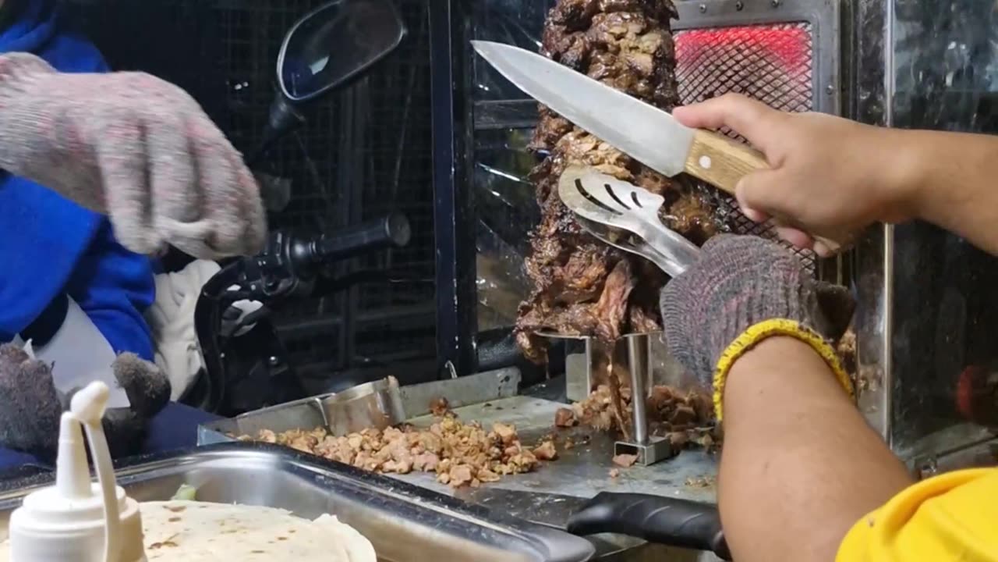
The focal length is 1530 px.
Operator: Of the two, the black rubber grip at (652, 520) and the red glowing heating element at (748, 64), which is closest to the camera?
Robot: the black rubber grip
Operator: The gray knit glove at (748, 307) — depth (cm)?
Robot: 109.4 centimeters
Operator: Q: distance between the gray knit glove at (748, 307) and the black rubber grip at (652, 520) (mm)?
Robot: 215 millimeters
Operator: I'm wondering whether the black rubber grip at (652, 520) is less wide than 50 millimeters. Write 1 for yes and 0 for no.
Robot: 1
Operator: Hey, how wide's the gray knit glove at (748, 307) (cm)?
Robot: 13.1 centimeters
